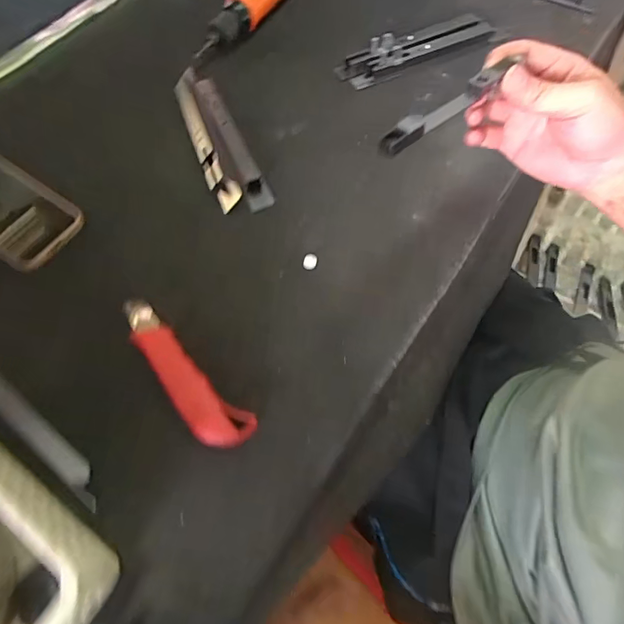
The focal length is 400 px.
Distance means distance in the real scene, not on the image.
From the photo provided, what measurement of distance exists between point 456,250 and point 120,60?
0.48 metres

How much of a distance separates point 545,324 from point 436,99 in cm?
30.0

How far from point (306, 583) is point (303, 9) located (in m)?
0.71

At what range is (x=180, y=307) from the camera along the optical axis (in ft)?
1.27

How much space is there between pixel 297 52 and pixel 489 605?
0.64 metres

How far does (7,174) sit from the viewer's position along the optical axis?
1.369 feet

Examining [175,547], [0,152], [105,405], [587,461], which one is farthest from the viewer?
[0,152]

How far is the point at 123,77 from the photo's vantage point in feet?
1.65

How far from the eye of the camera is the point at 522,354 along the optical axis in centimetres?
46.8

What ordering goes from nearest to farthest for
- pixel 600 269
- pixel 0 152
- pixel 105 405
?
pixel 105 405 < pixel 0 152 < pixel 600 269

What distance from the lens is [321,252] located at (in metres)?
0.40

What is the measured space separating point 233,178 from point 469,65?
33.5 centimetres

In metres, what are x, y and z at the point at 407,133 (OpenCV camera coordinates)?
(0.066, -0.125, 0.286)

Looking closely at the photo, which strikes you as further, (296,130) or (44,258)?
(296,130)

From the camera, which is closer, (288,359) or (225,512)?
(225,512)

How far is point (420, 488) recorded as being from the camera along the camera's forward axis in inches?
15.17

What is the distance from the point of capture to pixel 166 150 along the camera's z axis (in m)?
0.47

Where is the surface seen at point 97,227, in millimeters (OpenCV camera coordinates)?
(-222, -87, 404)

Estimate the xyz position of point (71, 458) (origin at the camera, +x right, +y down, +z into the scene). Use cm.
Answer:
(-18.4, 11.1, 29.7)

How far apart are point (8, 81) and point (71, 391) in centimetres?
42.2

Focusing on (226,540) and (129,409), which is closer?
(226,540)

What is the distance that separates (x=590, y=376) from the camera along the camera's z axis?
1.140ft

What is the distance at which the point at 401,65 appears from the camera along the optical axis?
49.1 centimetres
